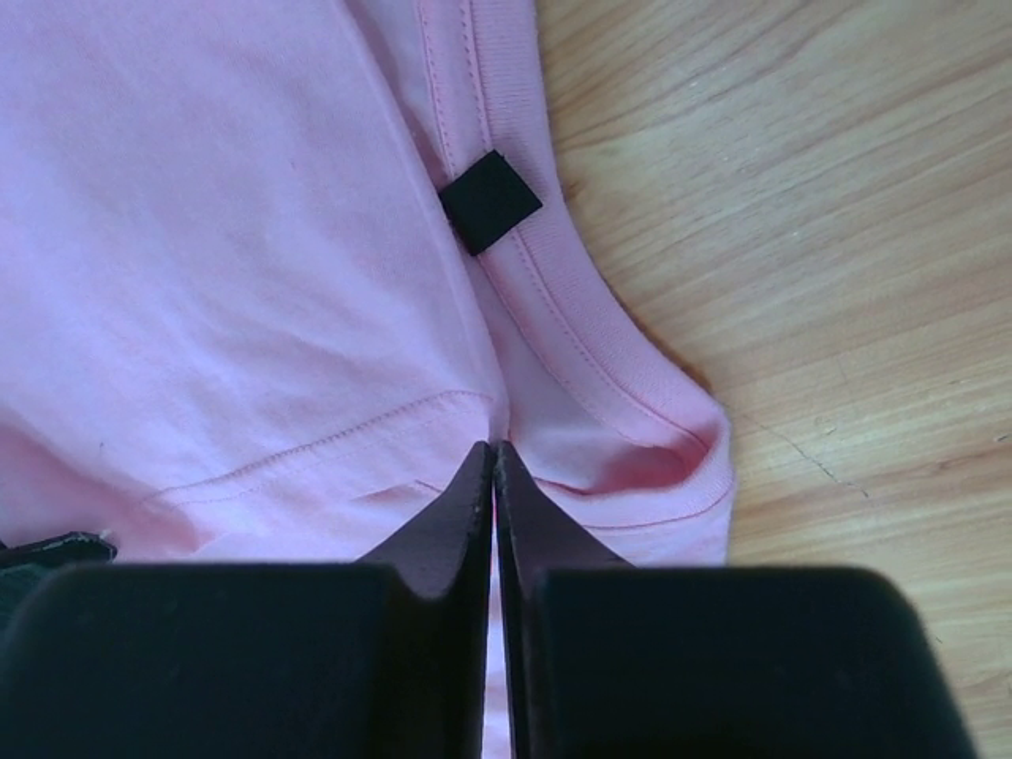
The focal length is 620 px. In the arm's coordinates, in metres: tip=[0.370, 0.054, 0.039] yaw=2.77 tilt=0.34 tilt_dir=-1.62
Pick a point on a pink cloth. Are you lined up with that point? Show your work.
Pink cloth: pixel (522, 419)
Spot straight below the gripper: (500, 427)
Offset right in the image ≈ 0.006 m
Offset up in the image ≈ 0.001 m
Image right, in the arm's axes = (cos(yaw), sin(yaw)) = (cos(2.77), sin(2.77)) = (-0.932, 0.363)
Image up, in the arm's axes = (-sin(yaw), cos(yaw)) = (-0.363, -0.932)
Move = offset right · image right + offset up · image up = 0.006 · (-0.932, 0.363) + 0.001 · (-0.363, -0.932) = (-0.006, 0.001) m
New position = tip + move = (0.370, 0.054) + (-0.006, 0.001) = (0.364, 0.055) m
Distance to move = √((-0.006)² + 0.001²) = 0.006 m
Lined up (within 0.02 m)? 0.006 < 0.02, so yes
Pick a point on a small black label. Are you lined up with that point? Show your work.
Small black label: pixel (490, 201)
Spot straight below the gripper: (500, 427)
Offset right in the image ≈ -0.001 m
Offset up in the image ≈ 0.059 m
Image right, in the arm's axes = (cos(yaw), sin(yaw)) = (cos(2.77), sin(2.77)) = (-0.932, 0.363)
Image up, in the arm's axes = (-sin(yaw), cos(yaw)) = (-0.363, -0.932)
Move = offset right · image right + offset up · image up = -0.001 · (-0.932, 0.363) + 0.059 · (-0.363, -0.932) = (-0.020, -0.055) m
New position = tip + move = (0.370, 0.054) + (-0.020, -0.055) = (0.350, -0.001) m
Distance to move = √((-0.020)² + (-0.055)²) = 0.059 m
Lined up (within 0.02 m)? 0.059 ≥ 0.02, so no
